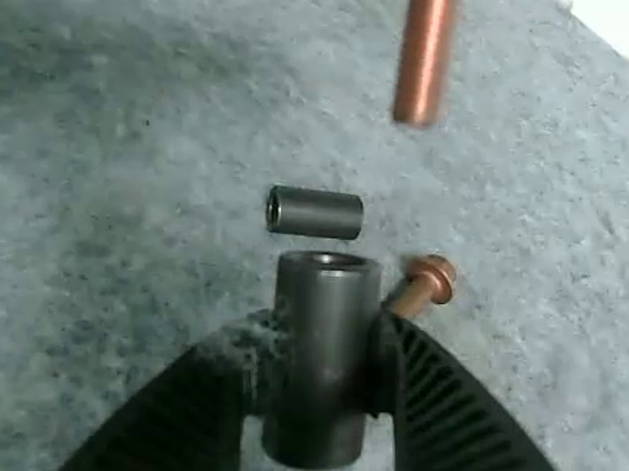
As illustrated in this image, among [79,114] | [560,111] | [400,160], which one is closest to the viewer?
[79,114]

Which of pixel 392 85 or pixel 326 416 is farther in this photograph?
pixel 392 85

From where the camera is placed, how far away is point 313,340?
112 mm

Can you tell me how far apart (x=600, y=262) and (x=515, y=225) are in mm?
43

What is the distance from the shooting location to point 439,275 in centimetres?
23.5

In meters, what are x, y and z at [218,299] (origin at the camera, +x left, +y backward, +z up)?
(0.031, -0.216, -0.020)

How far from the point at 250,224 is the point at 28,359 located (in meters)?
0.083

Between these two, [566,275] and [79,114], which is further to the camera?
[566,275]

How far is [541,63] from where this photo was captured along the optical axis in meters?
0.382

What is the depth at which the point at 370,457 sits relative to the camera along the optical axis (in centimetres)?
20.1

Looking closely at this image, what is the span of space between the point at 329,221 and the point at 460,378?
0.136 meters

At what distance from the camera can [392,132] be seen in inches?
11.58

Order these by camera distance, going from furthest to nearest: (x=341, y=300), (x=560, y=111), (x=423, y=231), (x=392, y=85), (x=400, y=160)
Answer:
1. (x=560, y=111)
2. (x=392, y=85)
3. (x=400, y=160)
4. (x=423, y=231)
5. (x=341, y=300)

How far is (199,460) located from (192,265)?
0.435ft

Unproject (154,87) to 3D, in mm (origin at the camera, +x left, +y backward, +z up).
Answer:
(63, -261, 58)

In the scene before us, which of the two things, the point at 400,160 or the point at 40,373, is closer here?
the point at 40,373

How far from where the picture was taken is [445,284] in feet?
0.772

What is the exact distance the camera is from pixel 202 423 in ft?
0.317

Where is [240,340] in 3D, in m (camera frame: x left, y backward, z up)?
(0.012, -0.112, -0.017)

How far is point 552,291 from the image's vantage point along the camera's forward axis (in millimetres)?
268

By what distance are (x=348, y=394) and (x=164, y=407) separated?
32mm

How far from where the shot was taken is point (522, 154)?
320mm

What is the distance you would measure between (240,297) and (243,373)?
0.362 feet
